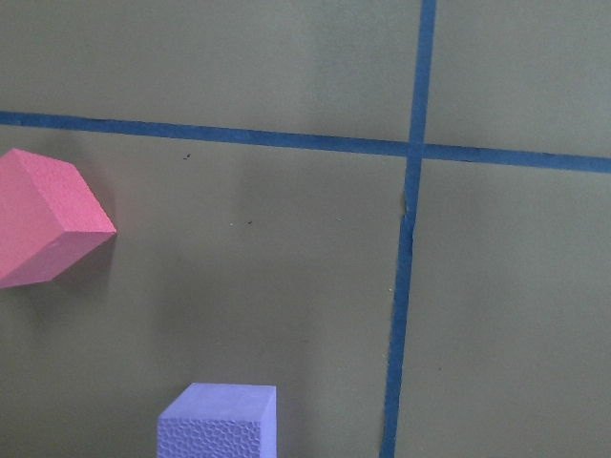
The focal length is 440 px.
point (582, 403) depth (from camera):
29.6 cm
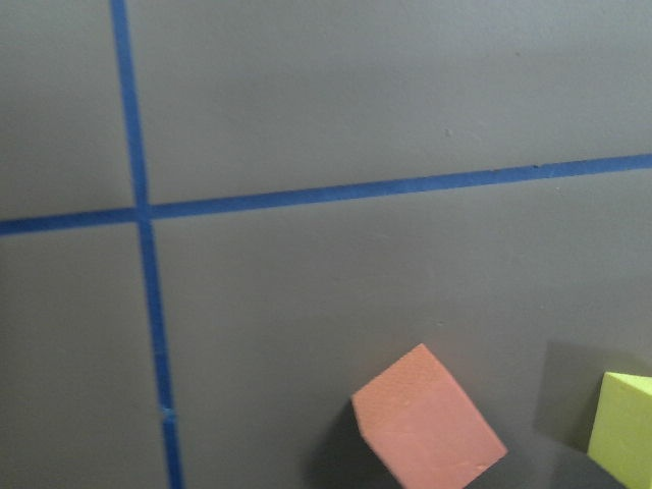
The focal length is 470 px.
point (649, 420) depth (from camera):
29.3 cm
